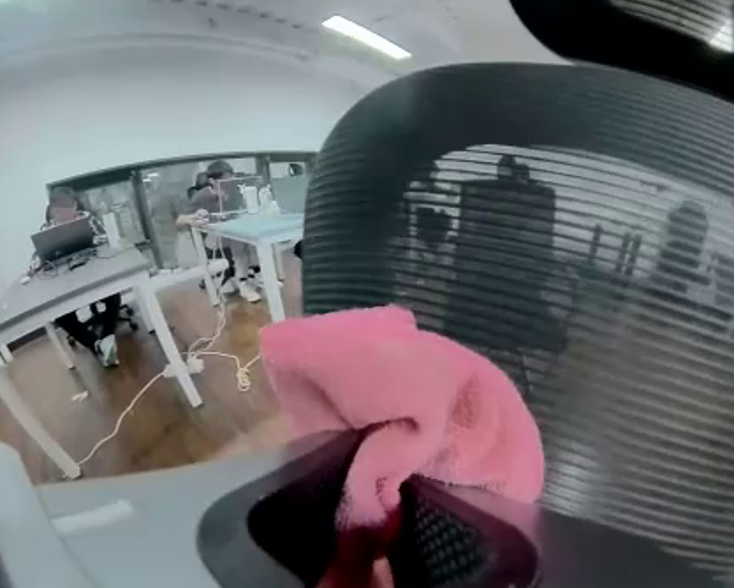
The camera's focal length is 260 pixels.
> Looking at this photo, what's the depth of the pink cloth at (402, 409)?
8 cm
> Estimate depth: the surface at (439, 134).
10 cm
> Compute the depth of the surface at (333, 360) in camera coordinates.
10 cm
